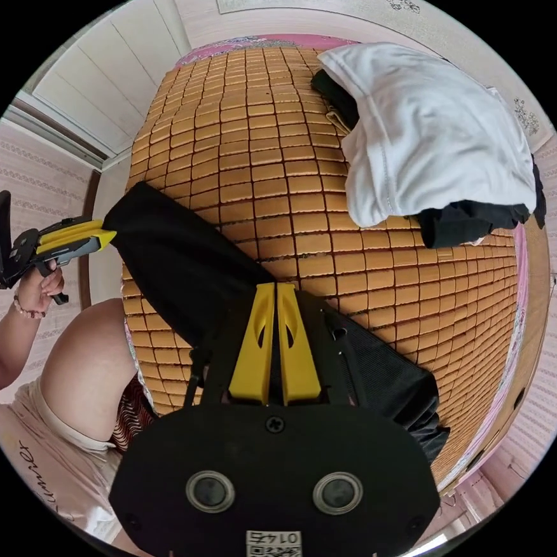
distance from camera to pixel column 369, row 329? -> ~18.7 centimeters
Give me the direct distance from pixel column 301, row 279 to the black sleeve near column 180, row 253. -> ~13.5 centimeters
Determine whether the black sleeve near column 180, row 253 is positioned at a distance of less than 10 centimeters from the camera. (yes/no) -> No
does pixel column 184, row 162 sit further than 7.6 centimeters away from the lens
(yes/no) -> Yes
